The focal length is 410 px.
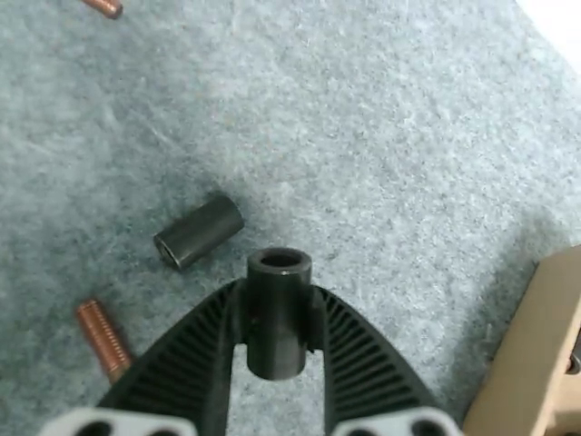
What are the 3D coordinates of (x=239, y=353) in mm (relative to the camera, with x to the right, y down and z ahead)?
(-25, 54, 164)

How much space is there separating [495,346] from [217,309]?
16.3cm

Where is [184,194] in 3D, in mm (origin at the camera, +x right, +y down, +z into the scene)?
(-51, -10, 179)

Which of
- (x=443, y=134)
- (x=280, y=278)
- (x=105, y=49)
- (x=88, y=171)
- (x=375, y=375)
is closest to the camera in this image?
(x=375, y=375)

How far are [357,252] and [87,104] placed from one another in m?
0.138

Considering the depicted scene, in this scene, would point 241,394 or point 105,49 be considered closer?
point 241,394

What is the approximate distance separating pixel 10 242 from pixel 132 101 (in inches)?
3.06

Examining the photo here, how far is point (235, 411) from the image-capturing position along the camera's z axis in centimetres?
15.7

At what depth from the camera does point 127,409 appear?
0.247 ft

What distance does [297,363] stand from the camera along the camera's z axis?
12.4 centimetres

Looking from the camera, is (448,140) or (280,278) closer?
(280,278)

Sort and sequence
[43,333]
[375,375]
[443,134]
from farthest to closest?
[443,134] → [43,333] → [375,375]

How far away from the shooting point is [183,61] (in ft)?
0.664

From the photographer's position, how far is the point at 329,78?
9.20 inches

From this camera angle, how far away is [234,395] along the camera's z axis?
0.159 m

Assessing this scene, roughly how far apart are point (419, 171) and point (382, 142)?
2.7 centimetres

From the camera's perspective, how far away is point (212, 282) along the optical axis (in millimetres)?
171

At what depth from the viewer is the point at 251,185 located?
19.3 centimetres

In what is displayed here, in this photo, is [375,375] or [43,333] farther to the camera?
[43,333]

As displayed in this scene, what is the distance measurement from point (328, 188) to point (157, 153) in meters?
0.083

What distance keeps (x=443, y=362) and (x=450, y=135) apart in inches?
5.30

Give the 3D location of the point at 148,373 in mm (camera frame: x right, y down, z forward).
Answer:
(-31, 32, 84)

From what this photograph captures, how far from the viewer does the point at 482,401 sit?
0.188m
